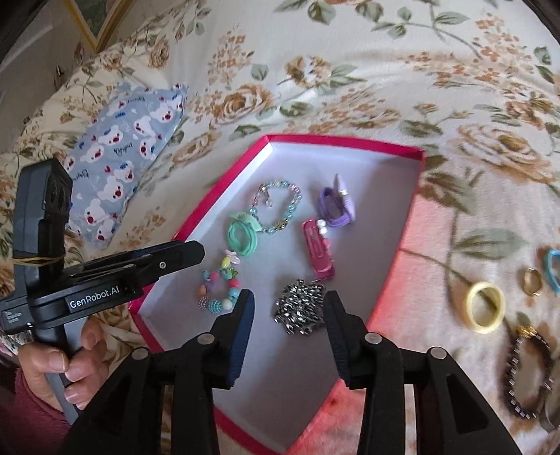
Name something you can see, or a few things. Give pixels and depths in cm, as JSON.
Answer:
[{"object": "floral bedspread", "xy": [392, 58], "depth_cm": 31.6}]

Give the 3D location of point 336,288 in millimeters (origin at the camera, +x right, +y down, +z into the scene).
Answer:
(43, 46, 165)

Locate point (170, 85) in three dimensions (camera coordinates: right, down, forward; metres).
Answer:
(-0.373, -0.487, 0.595)

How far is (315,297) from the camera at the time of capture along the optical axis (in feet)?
0.54

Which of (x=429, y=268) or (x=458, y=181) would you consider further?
(x=458, y=181)

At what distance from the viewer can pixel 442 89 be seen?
263 millimetres

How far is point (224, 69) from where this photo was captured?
1.521ft

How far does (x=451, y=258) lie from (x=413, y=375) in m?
0.12

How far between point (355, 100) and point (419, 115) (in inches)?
5.22

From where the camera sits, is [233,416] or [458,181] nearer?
[233,416]

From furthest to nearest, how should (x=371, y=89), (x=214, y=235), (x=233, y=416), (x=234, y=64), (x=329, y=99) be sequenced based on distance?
(x=234, y=64) > (x=329, y=99) > (x=371, y=89) > (x=214, y=235) > (x=233, y=416)

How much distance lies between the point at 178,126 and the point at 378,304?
28.31 inches

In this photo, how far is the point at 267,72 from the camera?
1.420ft

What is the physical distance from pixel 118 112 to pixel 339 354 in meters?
0.75

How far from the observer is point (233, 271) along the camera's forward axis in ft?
0.68

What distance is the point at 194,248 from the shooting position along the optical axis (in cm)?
16.5

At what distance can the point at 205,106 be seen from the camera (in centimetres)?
53.9

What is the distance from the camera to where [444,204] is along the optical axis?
6.73 inches
